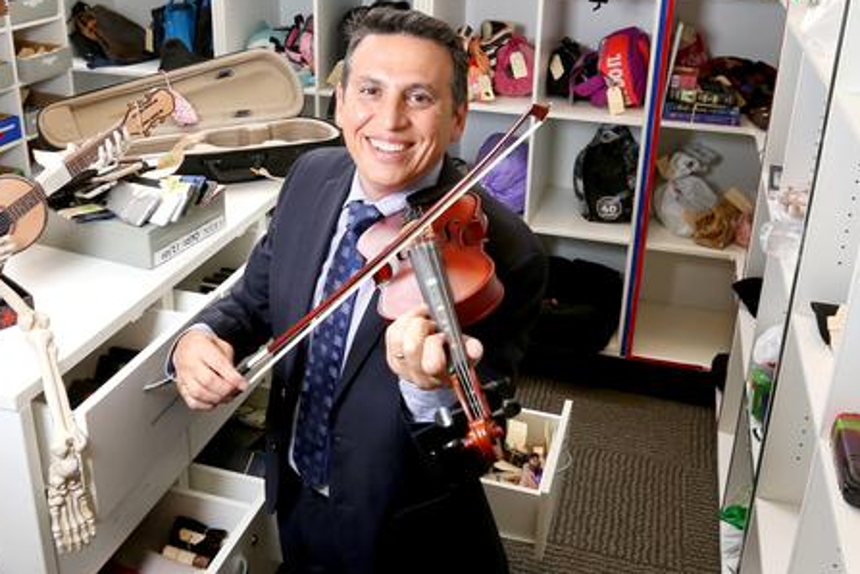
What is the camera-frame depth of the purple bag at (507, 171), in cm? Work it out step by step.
Edge pixels: (503, 132), (502, 204)
Real size parallel to the image plane ≈ 24.8 cm
Size in the image = √((503 − 502)² + (204 − 132)²) = 72 px
Focal length ≈ 910 px
Depth = focal length × real size ÷ size in the image = 910 × 24.8 ÷ 72 = 313.4 cm
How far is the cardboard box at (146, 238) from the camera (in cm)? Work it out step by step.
Edge pixels: (38, 243), (225, 219)
Real size parallel to the image plane ≈ 37.1 cm
Size in the image = √((225 − 38)² + (243 − 219)²) = 189 px
Depth = focal length × real size ÷ size in the image = 910 × 37.1 ÷ 189 = 178.6 cm
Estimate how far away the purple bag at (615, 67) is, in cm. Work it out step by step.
Edge pixels: (624, 27), (624, 108)
Real size parallel to the image plane ≈ 26.3 cm
Size in the image = 108 − 27 = 81 px
Depth = focal length × real size ÷ size in the image = 910 × 26.3 ÷ 81 = 295.5 cm
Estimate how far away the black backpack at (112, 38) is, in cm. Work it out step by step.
Edge pixels: (69, 34), (148, 34)
Real size parallel to the image plane ≈ 33.2 cm
Size in the image = 148 − 69 = 79 px
Depth = focal length × real size ÷ size in the image = 910 × 33.2 ÷ 79 = 382.4 cm
